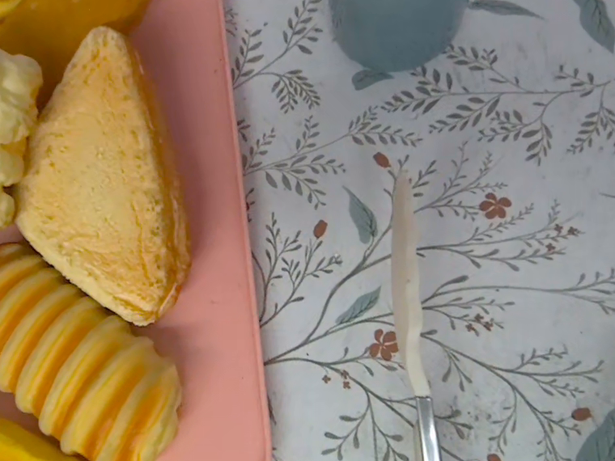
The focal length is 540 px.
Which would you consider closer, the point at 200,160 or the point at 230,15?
the point at 200,160

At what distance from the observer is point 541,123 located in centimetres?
31.2

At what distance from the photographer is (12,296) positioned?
0.264 m

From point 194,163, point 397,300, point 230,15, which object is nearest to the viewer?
point 397,300

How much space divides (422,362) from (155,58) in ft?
0.771

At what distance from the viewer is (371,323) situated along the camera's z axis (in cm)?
29.2

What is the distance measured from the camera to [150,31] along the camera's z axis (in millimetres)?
347

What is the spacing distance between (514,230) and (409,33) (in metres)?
0.110

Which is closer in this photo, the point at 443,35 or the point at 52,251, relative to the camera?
the point at 52,251

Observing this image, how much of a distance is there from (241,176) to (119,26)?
11.0cm

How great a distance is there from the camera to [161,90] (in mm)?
336

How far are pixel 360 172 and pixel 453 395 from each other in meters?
0.121

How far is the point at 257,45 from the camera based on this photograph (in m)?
0.342

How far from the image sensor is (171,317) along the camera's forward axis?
0.980 feet

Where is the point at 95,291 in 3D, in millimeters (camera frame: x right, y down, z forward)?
(-112, 30, 271)

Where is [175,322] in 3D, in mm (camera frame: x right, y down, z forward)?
(-76, 49, 298)

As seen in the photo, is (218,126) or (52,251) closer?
(52,251)

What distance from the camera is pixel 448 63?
0.326 m

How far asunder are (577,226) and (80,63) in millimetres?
272

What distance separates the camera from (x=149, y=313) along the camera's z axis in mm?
270

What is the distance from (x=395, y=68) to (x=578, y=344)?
166 mm

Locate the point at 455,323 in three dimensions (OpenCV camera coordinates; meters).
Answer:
(0.074, 0.045, 0.289)

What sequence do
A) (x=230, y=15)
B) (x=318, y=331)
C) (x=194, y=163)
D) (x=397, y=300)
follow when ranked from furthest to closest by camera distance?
1. (x=230, y=15)
2. (x=194, y=163)
3. (x=318, y=331)
4. (x=397, y=300)
